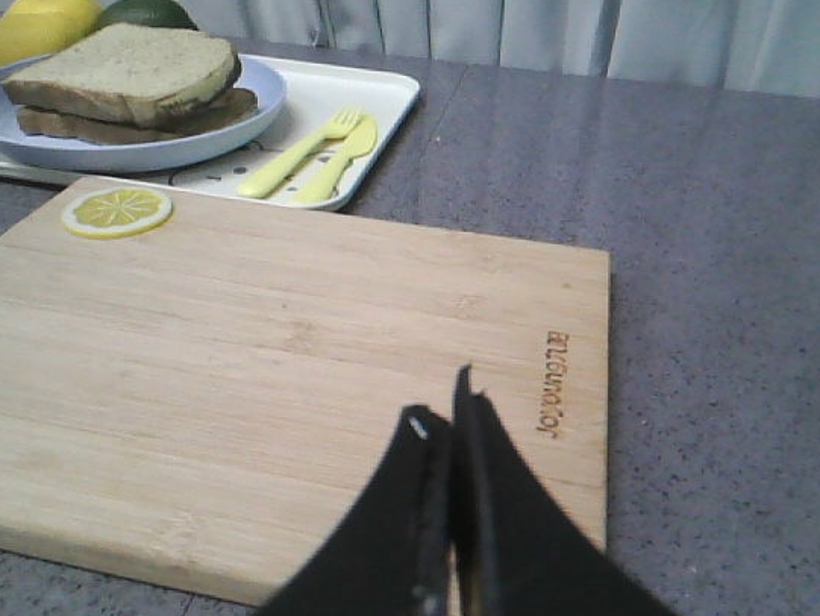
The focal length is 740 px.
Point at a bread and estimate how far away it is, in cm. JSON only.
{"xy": [131, 75], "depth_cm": 50.8}
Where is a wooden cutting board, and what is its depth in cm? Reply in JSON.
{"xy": [182, 393], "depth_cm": 31.5}
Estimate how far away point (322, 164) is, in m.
0.534
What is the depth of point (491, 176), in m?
0.539
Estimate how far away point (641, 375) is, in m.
0.363
